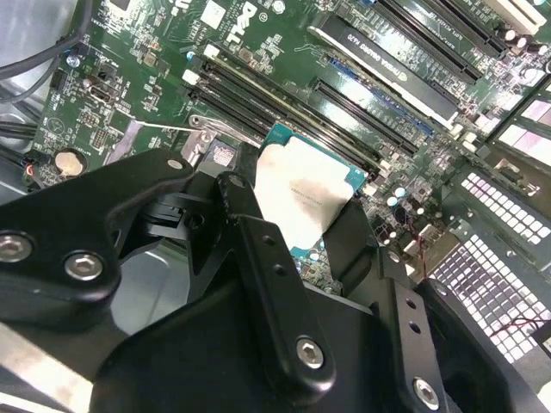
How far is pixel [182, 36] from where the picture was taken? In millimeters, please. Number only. 223
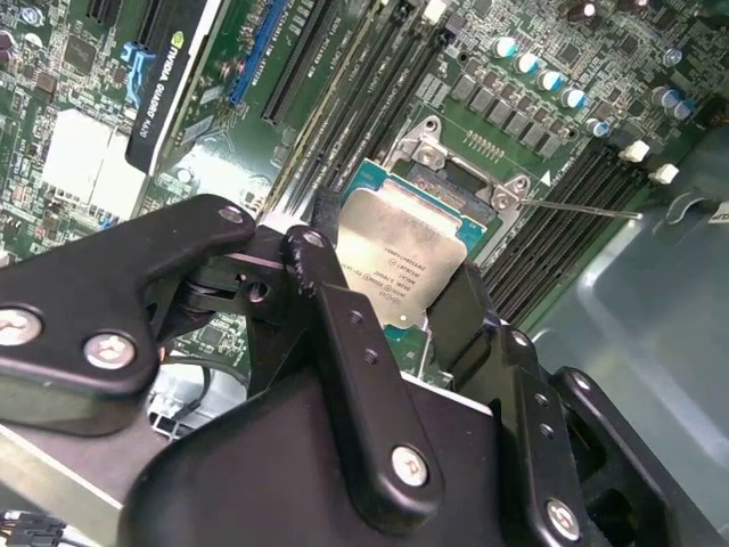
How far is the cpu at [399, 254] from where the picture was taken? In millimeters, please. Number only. 143
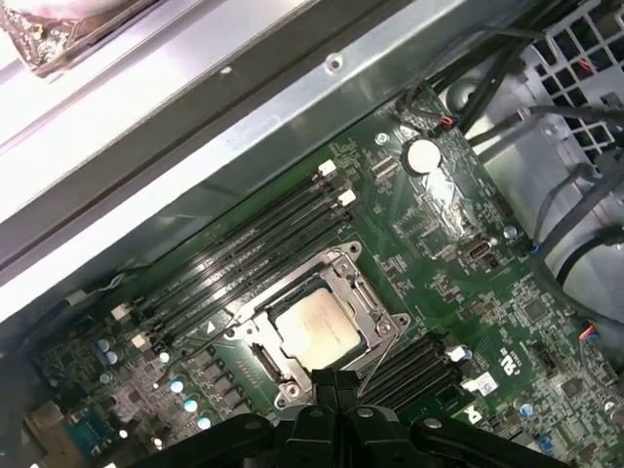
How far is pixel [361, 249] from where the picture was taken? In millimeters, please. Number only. 247
